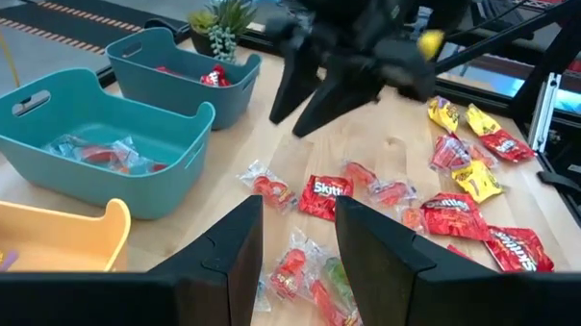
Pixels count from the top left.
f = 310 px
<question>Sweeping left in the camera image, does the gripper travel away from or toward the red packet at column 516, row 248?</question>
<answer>away from</answer>
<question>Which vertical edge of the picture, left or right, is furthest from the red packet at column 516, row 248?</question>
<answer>left</answer>
